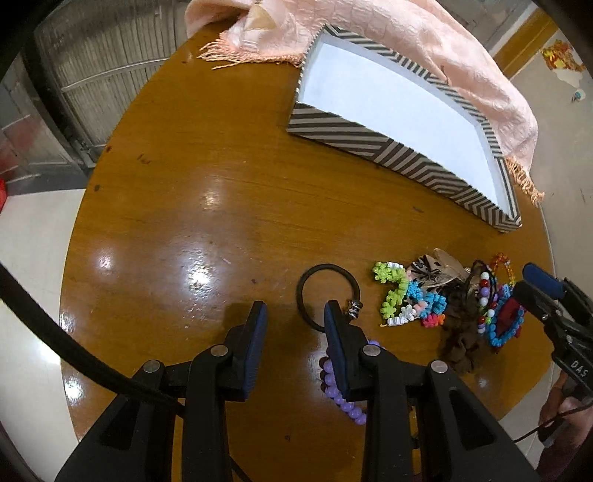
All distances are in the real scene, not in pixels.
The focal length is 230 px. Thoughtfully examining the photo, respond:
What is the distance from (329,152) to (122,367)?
0.23 metres

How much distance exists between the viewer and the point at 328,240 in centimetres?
16.1

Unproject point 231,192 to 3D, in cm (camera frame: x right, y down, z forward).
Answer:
(-4.7, -4.0, 15.4)

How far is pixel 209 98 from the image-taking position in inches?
6.80

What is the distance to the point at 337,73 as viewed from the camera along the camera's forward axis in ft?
0.70

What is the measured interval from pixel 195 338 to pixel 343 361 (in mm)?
95

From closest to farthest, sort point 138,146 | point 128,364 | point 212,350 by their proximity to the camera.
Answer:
point 212,350 → point 128,364 → point 138,146

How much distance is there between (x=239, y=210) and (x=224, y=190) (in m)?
0.02

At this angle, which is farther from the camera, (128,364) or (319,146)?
(319,146)

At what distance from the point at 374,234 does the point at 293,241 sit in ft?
0.21

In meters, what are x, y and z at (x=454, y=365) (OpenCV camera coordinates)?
(0.136, 0.101, 0.143)

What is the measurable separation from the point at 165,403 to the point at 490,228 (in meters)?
0.35

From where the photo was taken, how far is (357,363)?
7.4cm

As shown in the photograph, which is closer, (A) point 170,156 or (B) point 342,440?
(B) point 342,440

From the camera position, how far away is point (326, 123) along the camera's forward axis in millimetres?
154

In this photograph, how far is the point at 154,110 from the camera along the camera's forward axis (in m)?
0.16

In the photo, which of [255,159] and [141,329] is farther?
[255,159]

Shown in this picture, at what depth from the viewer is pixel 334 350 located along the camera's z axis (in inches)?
3.56

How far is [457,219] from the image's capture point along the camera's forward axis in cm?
20.4

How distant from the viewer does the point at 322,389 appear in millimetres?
133

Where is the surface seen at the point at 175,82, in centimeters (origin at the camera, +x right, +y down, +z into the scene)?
(-13.3, -18.1, 17.1)

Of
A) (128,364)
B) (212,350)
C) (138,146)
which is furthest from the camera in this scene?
(138,146)

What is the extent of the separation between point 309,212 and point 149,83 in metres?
0.24
